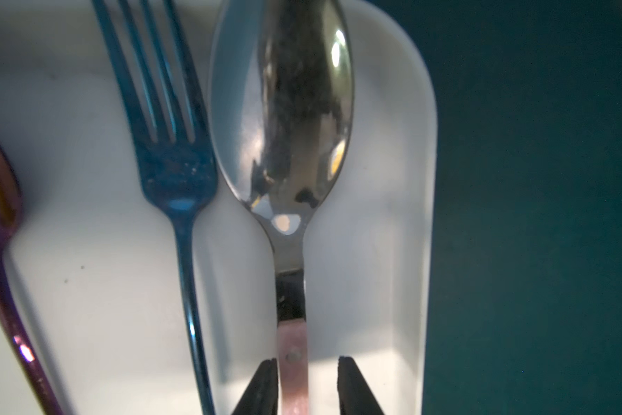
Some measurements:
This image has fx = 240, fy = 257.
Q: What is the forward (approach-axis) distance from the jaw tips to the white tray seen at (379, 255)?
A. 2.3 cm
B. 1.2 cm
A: A
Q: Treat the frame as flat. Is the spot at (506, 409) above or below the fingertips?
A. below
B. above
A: A
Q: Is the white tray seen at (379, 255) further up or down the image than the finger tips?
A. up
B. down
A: A
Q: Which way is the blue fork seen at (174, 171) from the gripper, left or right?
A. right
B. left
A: B
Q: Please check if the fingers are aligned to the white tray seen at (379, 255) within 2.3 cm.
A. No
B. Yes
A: A
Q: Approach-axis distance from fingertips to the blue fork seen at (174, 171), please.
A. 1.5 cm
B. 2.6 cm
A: A
